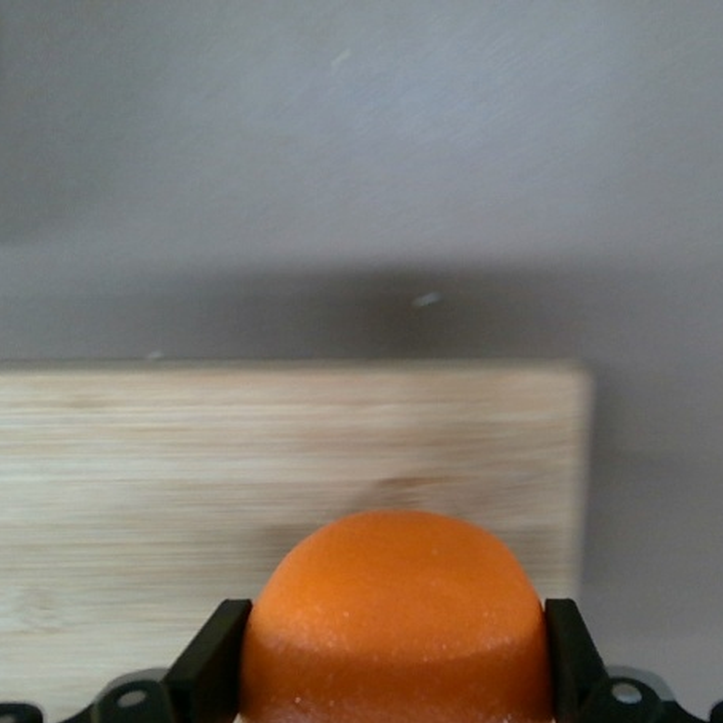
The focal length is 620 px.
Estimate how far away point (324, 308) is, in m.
0.193
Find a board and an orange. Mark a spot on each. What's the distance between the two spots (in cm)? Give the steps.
Board: pixel (107, 500), depth ≈ 19.3 cm
Orange: pixel (397, 645), depth ≈ 12.3 cm
Difference in the image plane ≈ 9.7 cm
Depth difference = 19.3 - 12.3 = 7.0 cm
Straight-line distance = √(difference in the image plane² + depth difference²) = √(9.7² + 7.0²) = 12.0 cm
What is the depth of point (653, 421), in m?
0.207
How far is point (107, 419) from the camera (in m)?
0.186
